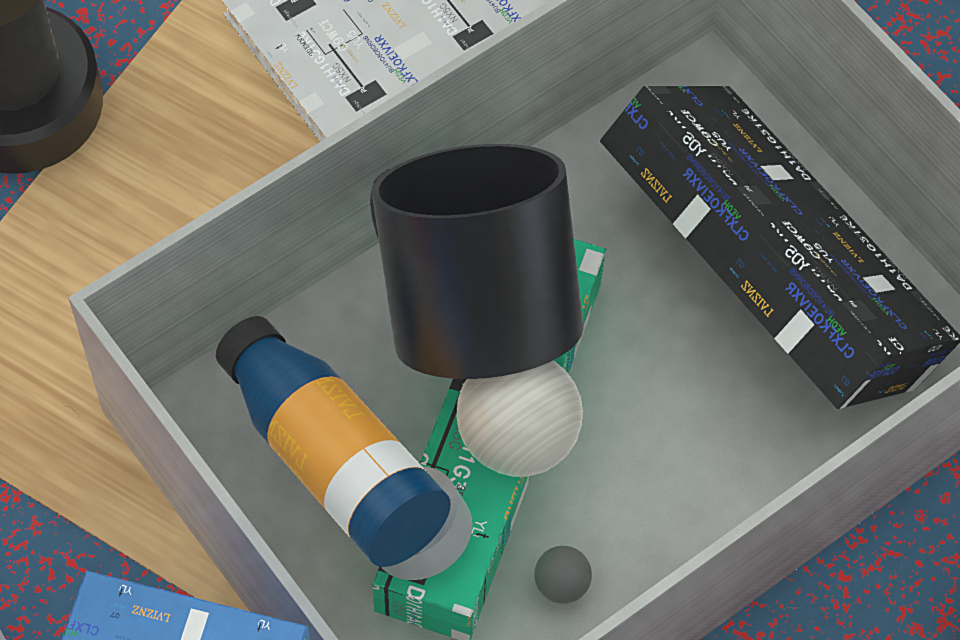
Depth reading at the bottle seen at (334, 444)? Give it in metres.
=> 1.012 metres.
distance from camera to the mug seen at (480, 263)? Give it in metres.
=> 1.008 metres.
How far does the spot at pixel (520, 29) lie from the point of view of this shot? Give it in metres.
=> 1.091 metres.
